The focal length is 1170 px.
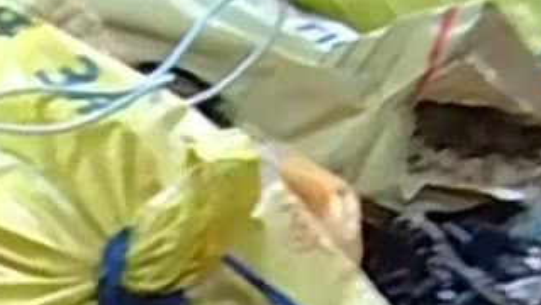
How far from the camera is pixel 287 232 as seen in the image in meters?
0.645

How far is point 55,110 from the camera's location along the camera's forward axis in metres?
0.592

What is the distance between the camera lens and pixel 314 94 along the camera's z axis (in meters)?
0.959

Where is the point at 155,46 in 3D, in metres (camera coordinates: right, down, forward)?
(-0.099, -0.091, 1.004)

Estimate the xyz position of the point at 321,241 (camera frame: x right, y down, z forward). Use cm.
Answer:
(2.7, 4.8, 64.7)

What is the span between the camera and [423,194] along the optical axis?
0.939 metres

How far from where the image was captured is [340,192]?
2.724 feet

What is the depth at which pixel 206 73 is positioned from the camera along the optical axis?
100.3 centimetres

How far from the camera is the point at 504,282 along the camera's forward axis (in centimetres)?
95.5

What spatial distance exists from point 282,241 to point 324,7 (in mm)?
697

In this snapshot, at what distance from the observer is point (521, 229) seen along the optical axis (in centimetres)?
103.0

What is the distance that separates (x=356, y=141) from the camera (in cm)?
91.1

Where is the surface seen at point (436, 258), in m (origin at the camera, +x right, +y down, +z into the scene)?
(0.125, 0.080, 0.907)

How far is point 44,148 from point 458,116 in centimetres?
63.6
